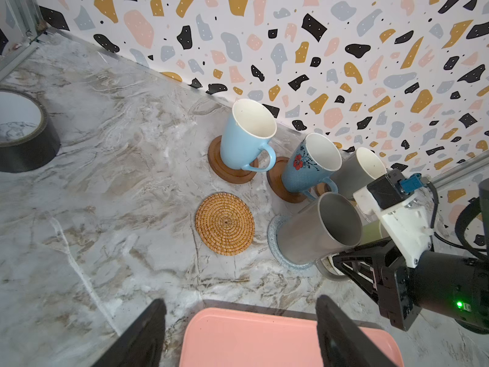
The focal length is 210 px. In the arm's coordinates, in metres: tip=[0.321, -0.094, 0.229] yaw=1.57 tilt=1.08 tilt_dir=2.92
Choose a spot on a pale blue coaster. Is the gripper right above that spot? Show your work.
Pale blue coaster: pixel (273, 233)
Where the gripper would land: (172, 328)
Error right in the image ≈ 0.153 m
Error up in the image ≈ 0.138 m
Image right, in the arm's axes = (cos(yaw), sin(yaw)) = (cos(1.57), sin(1.57)) = (0.001, 1.000)
Image up, in the arm's axes = (-sin(yaw), cos(yaw)) = (-1.000, 0.001)
Move = error right * image right + error up * image up = 0.153 * (0.001, 1.000) + 0.138 * (-1.000, 0.001) = (-0.138, 0.153) m
Goal = tip + move = (0.321, -0.094) + (-0.138, 0.153) = (0.183, 0.059) m
Distance to move = sqrt((-0.138)^2 + 0.153^2) = 0.206 m
Lined up (within 0.02 m)? 0.206 >= 0.02, so no
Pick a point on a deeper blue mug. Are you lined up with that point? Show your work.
Deeper blue mug: pixel (308, 165)
Where the gripper would land: (172, 328)
Error right in the image ≈ 0.183 m
Error up in the image ≈ 0.226 m
Image right, in the arm's axes = (cos(yaw), sin(yaw)) = (cos(1.57), sin(1.57)) = (0.001, 1.000)
Image up, in the arm's axes = (-sin(yaw), cos(yaw)) = (-1.000, 0.001)
Move = error right * image right + error up * image up = 0.183 * (0.001, 1.000) + 0.226 * (-1.000, 0.001) = (-0.226, 0.183) m
Goal = tip + move = (0.321, -0.094) + (-0.226, 0.183) = (0.095, 0.089) m
Distance to move = sqrt((-0.226)^2 + 0.183^2) = 0.291 m
Lined up (within 0.02 m)? 0.291 >= 0.02, so no
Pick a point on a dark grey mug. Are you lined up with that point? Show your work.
Dark grey mug: pixel (318, 228)
Where the gripper would land: (172, 328)
Error right in the image ≈ 0.161 m
Error up in the image ≈ 0.106 m
Image right, in the arm's axes = (cos(yaw), sin(yaw)) = (cos(1.57), sin(1.57)) = (0.001, 1.000)
Image up, in the arm's axes = (-sin(yaw), cos(yaw)) = (-1.000, 0.001)
Move = error right * image right + error up * image up = 0.161 * (0.001, 1.000) + 0.106 * (-1.000, 0.001) = (-0.106, 0.161) m
Goal = tip + move = (0.321, -0.094) + (-0.106, 0.161) = (0.215, 0.067) m
Distance to move = sqrt((-0.106)^2 + 0.161^2) = 0.193 m
Lined up (within 0.02 m)? 0.193 >= 0.02, so no
